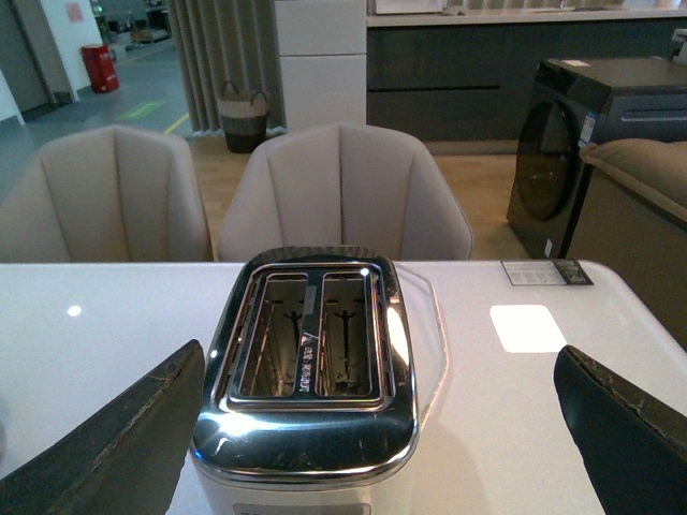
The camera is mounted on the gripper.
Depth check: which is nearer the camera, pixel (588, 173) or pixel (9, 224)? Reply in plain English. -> Pixel (9, 224) is the nearer one.
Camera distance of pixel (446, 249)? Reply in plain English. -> Pixel (446, 249) sits about 85.7 centimetres away.
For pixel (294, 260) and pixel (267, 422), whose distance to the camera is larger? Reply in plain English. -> Pixel (294, 260) is the farther one.
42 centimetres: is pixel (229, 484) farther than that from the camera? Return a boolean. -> False
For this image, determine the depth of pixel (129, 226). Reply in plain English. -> It's roughly 96.5 centimetres from the lens.
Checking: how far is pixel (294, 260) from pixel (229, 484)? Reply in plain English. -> About 21.5 centimetres.
